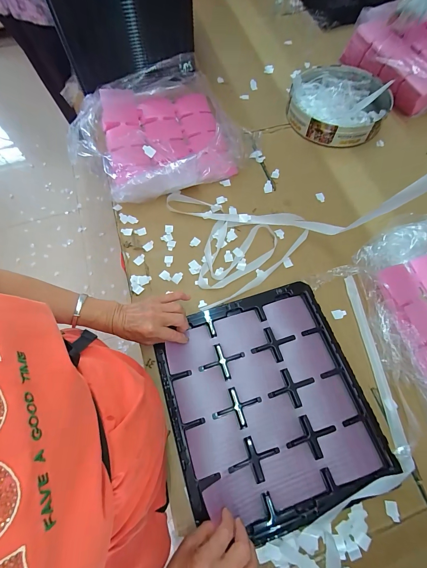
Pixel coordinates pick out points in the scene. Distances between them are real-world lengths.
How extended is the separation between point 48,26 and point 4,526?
1.618 m

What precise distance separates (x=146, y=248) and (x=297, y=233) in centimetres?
34.8

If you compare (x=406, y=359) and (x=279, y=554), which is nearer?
(x=279, y=554)

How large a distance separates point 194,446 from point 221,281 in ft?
1.003

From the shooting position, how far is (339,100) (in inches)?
29.93

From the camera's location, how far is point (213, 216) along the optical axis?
0.622 meters

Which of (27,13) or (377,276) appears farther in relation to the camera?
(27,13)

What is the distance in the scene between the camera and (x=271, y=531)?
401 millimetres

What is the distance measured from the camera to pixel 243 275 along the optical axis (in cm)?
57.6

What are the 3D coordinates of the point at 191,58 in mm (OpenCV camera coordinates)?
(-64, -674, 793)

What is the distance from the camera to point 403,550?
0.397 m

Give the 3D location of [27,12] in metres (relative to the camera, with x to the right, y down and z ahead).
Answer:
(-0.763, -1.114, 1.087)

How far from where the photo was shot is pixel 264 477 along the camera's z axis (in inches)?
16.86

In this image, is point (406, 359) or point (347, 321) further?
point (347, 321)

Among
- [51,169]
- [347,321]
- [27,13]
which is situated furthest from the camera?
[51,169]

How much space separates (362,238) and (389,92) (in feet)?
1.585

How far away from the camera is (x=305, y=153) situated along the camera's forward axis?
75.2cm

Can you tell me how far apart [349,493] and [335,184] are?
0.704 metres

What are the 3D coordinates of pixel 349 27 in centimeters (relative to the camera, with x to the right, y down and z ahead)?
(49.6, -93.7, 96.6)

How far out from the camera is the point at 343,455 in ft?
1.449

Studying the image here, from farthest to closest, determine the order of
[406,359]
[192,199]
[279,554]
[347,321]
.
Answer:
[192,199] → [347,321] → [406,359] → [279,554]

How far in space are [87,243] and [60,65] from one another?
820mm

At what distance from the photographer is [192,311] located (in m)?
0.540
